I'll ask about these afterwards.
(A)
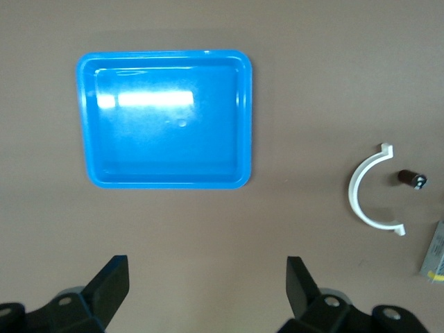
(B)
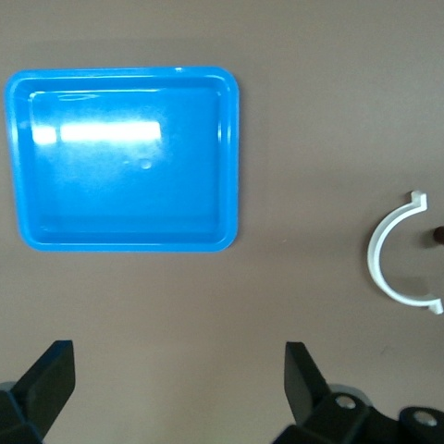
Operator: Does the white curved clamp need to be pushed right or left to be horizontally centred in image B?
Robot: left
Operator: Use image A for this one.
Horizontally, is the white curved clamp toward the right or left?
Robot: right
